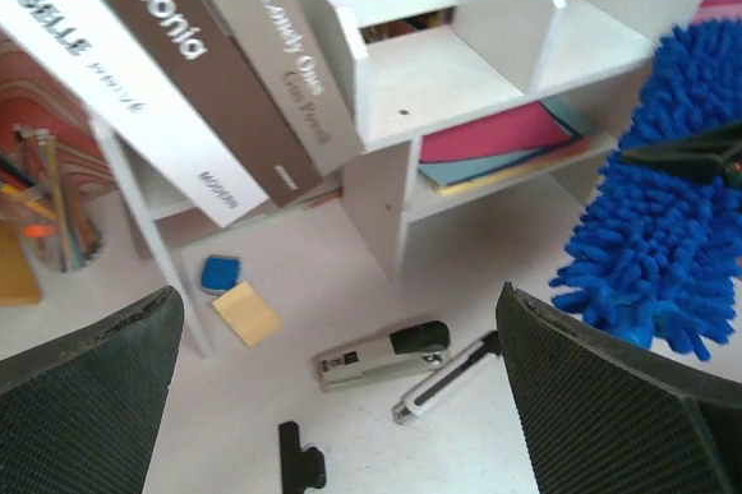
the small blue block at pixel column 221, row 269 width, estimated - 0.048 m.
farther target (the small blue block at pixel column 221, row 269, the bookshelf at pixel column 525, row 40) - The small blue block.
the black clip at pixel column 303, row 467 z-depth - 0.498 m.
